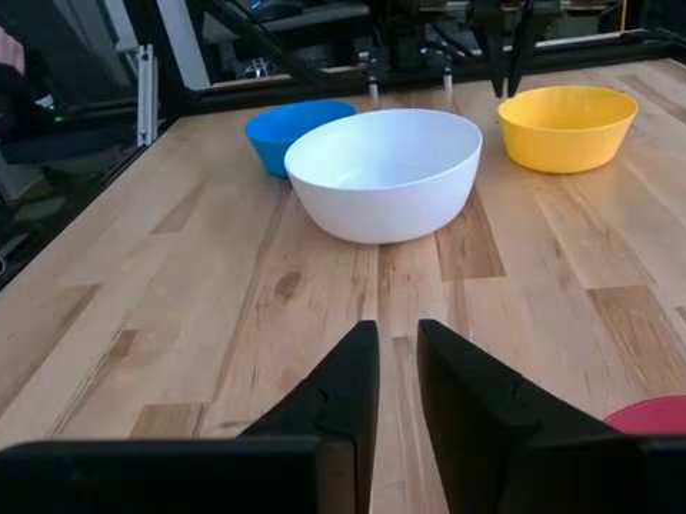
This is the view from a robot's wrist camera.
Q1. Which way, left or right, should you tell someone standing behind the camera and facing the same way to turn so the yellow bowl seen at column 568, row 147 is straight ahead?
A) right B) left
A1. A

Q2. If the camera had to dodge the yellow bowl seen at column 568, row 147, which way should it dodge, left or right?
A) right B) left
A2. B

